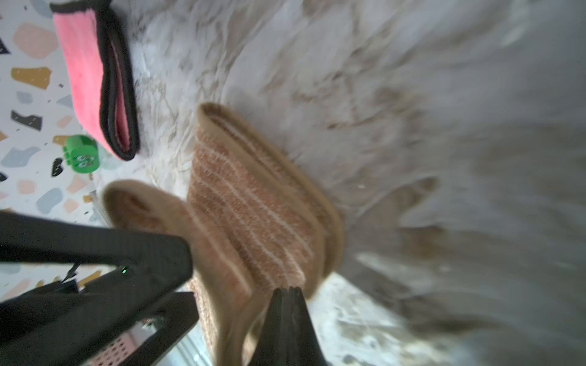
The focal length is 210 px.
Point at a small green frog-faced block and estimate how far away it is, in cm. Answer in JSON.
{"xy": [80, 149], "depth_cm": 36.4}
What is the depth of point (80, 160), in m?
0.372
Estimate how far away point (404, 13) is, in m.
0.068
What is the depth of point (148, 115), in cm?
21.0
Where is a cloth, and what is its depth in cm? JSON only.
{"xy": [259, 225], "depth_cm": 10.4}
